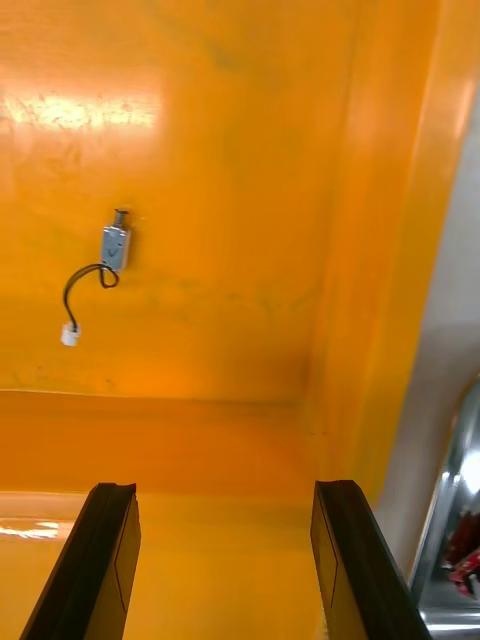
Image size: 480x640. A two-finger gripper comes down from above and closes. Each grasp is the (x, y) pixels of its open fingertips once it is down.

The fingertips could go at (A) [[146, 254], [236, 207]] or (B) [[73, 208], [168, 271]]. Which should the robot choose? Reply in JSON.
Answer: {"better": "B", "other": "misses"}

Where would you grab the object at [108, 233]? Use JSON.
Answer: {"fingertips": [[83, 237], [154, 248]]}

